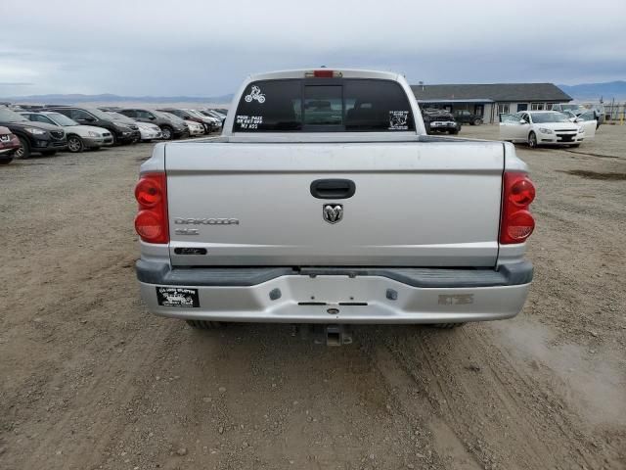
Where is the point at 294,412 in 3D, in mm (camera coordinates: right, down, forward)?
(-110, 1079, 2984)

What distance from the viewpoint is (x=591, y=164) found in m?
14.8

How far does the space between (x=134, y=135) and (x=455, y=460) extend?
2196 centimetres

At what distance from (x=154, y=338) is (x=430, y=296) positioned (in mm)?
2328

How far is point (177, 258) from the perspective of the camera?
109 inches

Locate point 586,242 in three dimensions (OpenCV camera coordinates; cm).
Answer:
(356, 10, 639)

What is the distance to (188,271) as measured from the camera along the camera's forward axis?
278 cm

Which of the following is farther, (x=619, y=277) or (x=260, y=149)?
(x=619, y=277)

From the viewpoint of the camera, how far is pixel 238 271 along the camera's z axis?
9.07 feet

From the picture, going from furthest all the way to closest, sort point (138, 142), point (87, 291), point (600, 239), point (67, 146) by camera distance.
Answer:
1. point (138, 142)
2. point (67, 146)
3. point (600, 239)
4. point (87, 291)

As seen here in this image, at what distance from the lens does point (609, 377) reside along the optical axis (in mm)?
3328

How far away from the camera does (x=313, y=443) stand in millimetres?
2709

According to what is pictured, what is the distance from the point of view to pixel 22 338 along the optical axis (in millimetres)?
3887

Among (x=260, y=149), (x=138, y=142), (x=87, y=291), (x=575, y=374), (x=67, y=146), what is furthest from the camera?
(x=138, y=142)

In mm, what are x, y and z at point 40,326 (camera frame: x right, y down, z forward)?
(-2271, 762, 4094)

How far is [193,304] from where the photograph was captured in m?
2.74

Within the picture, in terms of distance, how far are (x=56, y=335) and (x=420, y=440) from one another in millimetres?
2937

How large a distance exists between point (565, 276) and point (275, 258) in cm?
377

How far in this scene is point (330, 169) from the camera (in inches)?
103

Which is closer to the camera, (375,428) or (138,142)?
(375,428)

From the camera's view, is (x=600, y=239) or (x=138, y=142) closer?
(x=600, y=239)

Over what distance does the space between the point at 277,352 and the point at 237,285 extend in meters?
1.19

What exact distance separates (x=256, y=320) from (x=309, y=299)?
32 centimetres
